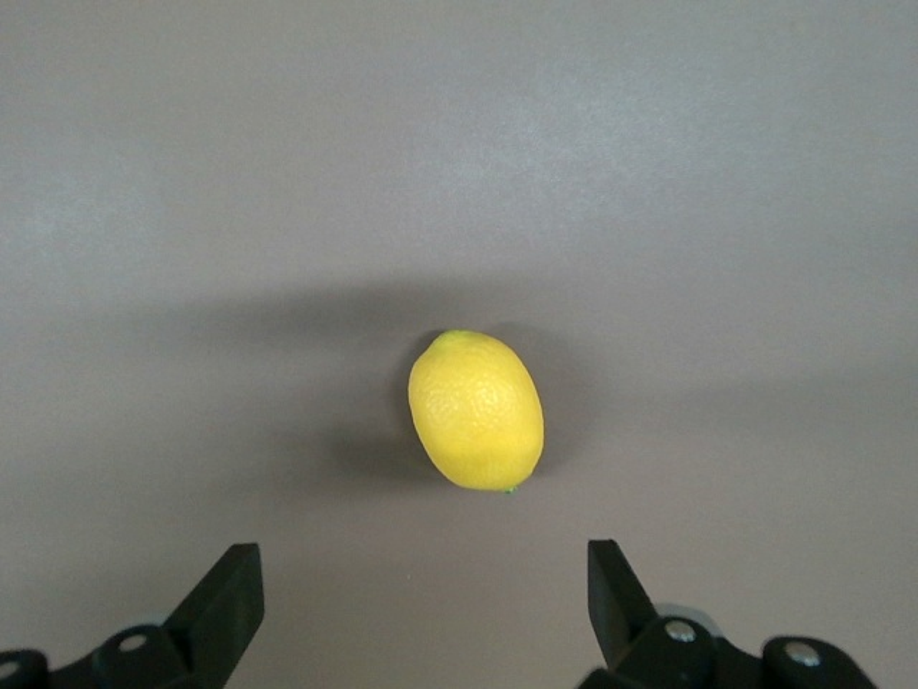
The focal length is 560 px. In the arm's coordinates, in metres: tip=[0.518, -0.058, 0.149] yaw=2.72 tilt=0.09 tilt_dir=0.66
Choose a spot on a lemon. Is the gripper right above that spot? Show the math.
Lemon: at (474, 398)
Spot straight below the gripper: (447, 428)
Gap right in the image ≈ 0.013 m
Gap up in the image ≈ 0.015 m
Image right, in the arm's axes = (cos(yaw), sin(yaw)) = (cos(2.72), sin(2.72)) = (-0.912, 0.409)
Image up, in the arm's axes = (-sin(yaw), cos(yaw)) = (-0.409, -0.912)
Move = gap right × image right + gap up × image up = 0.013 × (-0.912, 0.409) + 0.015 × (-0.409, -0.912) = (-0.018, -0.008) m
Goal = tip + move = (0.518, -0.058) + (-0.018, -0.008) = (0.500, -0.066) m
Distance to move = √((-0.018)² + (-0.008)²) = 0.01970 m
Lined up (within 0.02 m)? 0.01970 < 0.02, so yes
